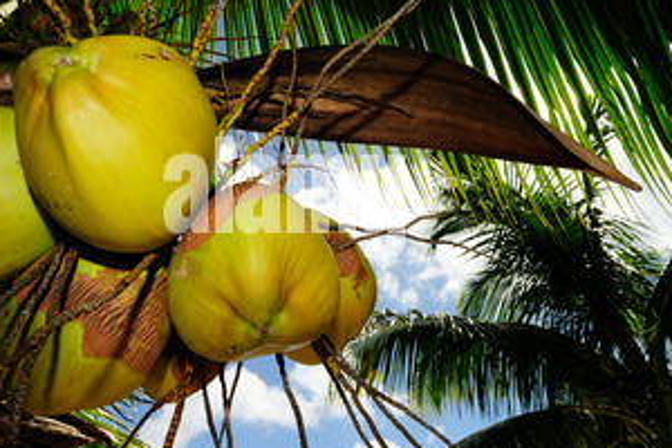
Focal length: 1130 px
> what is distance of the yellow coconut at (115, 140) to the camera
The yellow coconut at (115, 140) sits about 109.2 centimeters away.
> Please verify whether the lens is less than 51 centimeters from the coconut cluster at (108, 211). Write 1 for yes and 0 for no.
0
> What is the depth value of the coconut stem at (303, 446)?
126.4 centimeters, roughly.
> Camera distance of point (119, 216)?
Approximately 111.4 centimeters.
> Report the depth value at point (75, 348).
About 123.4 centimeters from the camera.
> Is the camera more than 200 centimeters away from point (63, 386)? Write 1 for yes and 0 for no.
0
